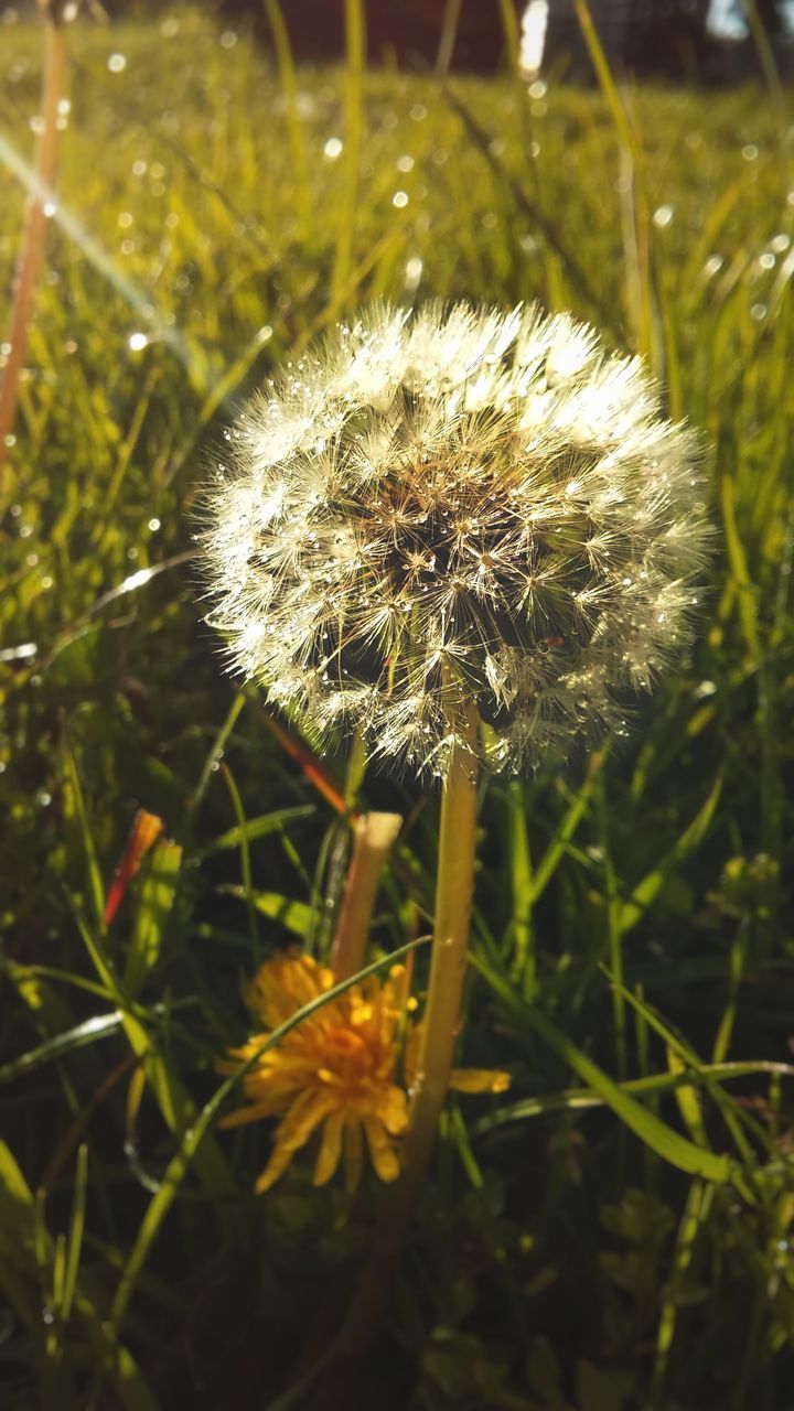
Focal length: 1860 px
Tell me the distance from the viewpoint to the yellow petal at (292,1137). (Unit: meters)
The camera is 0.202 meters from the yellow petal at (292,1137).
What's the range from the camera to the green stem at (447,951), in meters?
Roughly 0.184 meters.
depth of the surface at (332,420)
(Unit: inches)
About 7.4 inches.
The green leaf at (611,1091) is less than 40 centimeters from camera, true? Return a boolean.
true
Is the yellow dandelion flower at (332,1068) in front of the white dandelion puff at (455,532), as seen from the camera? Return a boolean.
false
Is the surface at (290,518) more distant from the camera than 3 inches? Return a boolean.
true
